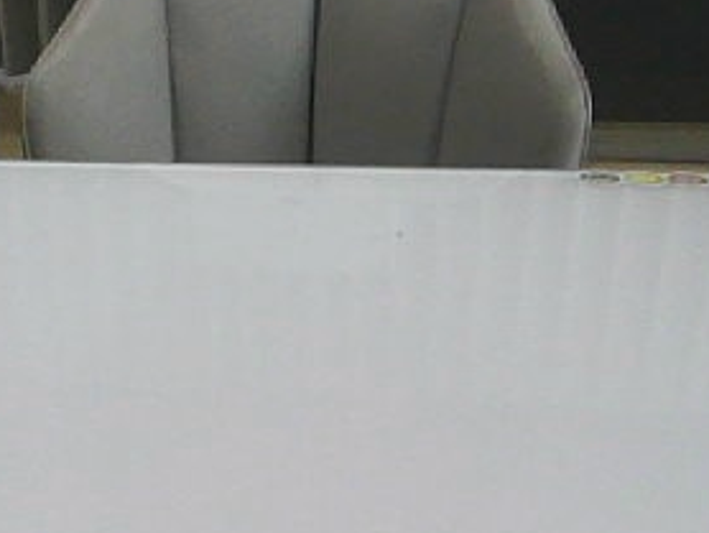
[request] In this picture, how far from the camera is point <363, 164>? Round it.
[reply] approximately 116 centimeters
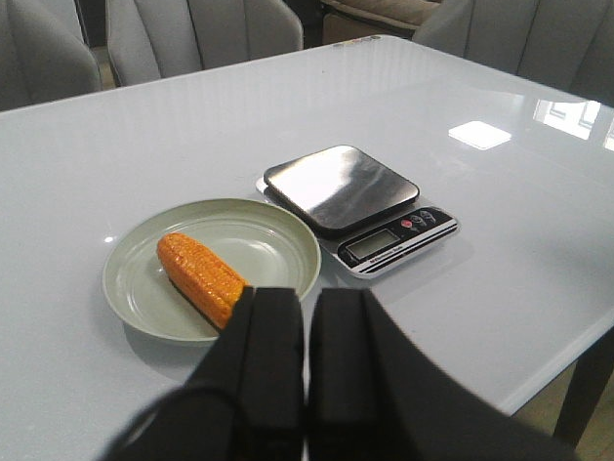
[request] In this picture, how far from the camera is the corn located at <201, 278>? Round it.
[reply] approximately 40 centimeters
